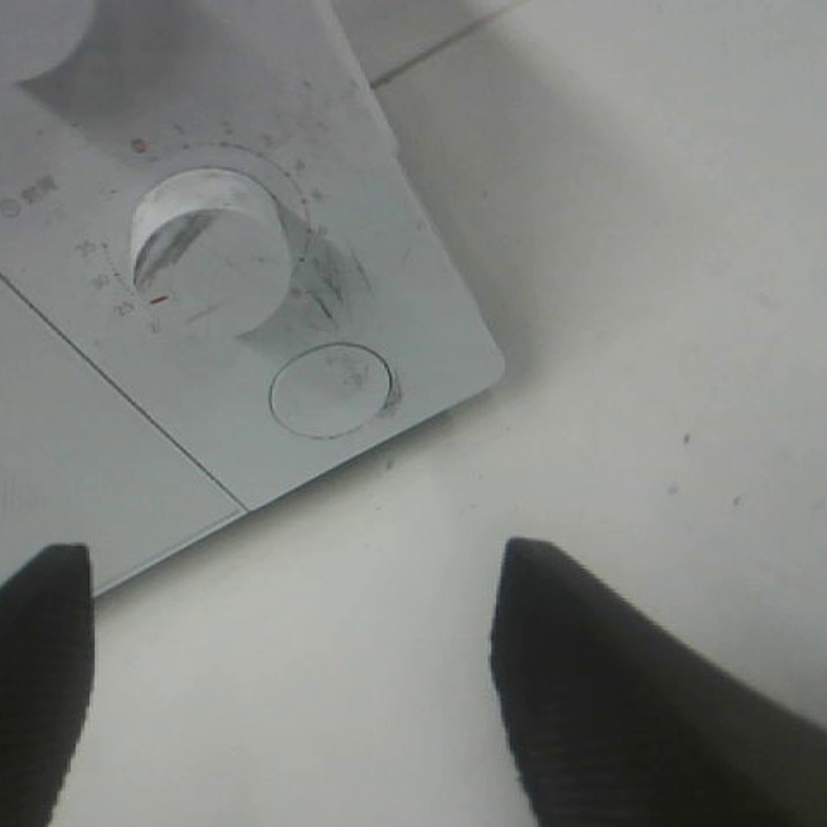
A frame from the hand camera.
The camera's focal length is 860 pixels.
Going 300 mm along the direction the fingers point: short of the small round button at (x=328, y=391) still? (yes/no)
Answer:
No
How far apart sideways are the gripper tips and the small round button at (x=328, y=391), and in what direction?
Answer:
Roughly 13 mm right.
